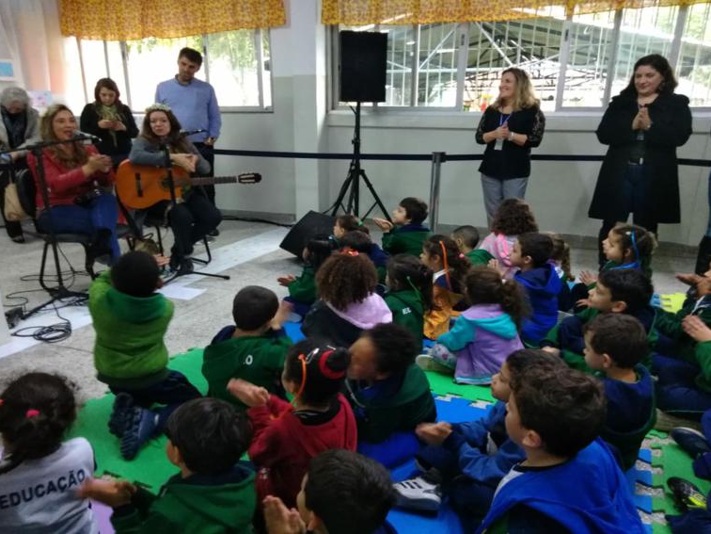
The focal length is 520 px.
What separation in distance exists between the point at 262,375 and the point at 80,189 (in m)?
2.27

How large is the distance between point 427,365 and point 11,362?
6.56 ft

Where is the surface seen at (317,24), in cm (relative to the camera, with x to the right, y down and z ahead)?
(-36, -229, 497)

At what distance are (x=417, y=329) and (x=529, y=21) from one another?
352 cm

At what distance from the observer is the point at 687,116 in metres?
3.45

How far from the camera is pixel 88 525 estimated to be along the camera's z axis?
126 centimetres

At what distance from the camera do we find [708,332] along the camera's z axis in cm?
198

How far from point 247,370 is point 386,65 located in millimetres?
3602

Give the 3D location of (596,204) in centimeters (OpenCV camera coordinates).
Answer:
(177, -45, 385)

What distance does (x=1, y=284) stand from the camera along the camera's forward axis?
3.72 meters

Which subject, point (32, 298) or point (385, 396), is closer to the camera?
point (385, 396)

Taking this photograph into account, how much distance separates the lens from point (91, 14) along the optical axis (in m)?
5.75

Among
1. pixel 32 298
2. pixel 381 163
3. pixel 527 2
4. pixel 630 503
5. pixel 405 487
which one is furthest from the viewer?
pixel 381 163

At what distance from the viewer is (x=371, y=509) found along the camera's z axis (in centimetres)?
99

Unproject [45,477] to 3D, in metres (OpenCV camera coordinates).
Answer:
(-0.67, 0.45, 1.13)

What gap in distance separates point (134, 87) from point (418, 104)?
11.3ft

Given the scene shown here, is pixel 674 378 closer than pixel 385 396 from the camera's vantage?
No

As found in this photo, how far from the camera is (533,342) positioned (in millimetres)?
2516

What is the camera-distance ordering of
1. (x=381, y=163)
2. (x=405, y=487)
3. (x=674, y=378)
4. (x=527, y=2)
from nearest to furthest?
(x=405, y=487), (x=674, y=378), (x=527, y=2), (x=381, y=163)

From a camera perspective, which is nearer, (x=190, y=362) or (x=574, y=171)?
(x=190, y=362)

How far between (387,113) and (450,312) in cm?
302

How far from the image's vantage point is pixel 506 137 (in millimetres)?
3832

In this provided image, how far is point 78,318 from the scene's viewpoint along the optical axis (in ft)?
10.1
